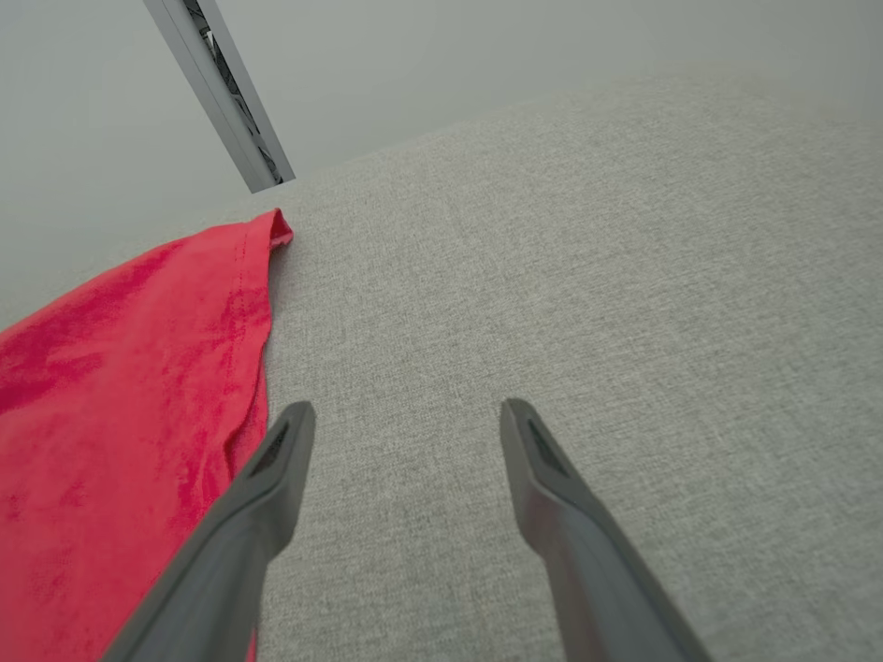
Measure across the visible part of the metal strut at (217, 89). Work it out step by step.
Real size ≈ 6.8 cm
Endpoints: (198, 99), (249, 74)
Size in pixels = √((249 - 198)² + (99 - 74)²) = 57 px
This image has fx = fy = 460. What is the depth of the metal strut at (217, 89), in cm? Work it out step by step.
Distance from the camera = focal length × real size / size in pixels = 460 × 6.8 / 57 = 54.9 cm
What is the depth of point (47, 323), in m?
0.22
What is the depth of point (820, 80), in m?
0.59
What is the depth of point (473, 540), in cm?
12.6
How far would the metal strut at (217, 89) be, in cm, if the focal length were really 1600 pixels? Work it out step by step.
Distance from the camera = focal length × real size / size in pixels = 1600 × 6.8 / 57 = 190.9 cm
